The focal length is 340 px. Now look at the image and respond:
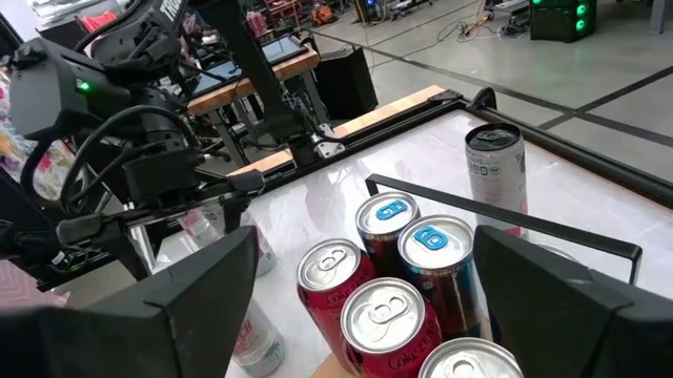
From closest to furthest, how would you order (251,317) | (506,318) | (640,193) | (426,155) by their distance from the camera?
(506,318) → (251,317) → (640,193) → (426,155)

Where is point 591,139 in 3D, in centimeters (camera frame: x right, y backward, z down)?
(135.5, -180.3, -25.5)

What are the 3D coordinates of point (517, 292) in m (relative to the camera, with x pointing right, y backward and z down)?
(0.048, -0.090, 0.028)

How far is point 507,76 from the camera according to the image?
9.098 feet

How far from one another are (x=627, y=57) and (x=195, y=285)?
10.639 ft

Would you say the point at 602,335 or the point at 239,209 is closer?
the point at 602,335

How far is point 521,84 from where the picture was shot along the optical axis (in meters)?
2.58

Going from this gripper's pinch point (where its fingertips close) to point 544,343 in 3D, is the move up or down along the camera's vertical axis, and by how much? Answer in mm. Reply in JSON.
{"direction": "down", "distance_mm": 19}

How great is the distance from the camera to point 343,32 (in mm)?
5148

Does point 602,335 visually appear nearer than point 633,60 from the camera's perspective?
Yes

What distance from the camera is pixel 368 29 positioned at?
5205 millimetres

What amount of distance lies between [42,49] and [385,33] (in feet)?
16.50

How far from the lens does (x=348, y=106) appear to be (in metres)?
2.78

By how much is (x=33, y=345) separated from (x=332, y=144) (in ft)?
2.50

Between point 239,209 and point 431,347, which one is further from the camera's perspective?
point 239,209

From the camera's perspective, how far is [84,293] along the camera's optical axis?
683mm

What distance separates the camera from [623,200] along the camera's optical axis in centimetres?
42.3

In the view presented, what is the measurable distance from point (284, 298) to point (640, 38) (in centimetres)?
335.6

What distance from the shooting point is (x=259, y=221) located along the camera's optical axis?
2.211 feet

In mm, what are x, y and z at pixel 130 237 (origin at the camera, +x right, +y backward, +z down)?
(-188, -314, 46)

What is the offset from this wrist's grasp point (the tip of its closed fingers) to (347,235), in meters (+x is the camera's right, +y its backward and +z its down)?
(0.009, -0.438, 0.058)

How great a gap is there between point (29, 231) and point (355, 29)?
5.24 metres

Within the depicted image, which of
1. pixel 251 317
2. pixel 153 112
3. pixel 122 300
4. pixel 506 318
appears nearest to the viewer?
pixel 122 300

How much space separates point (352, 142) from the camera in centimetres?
78.8

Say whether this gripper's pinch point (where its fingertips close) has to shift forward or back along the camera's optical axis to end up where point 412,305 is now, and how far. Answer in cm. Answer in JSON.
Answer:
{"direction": "forward", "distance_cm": 10.2}

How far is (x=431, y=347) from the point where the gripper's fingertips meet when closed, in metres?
0.13

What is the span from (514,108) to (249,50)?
2231 mm
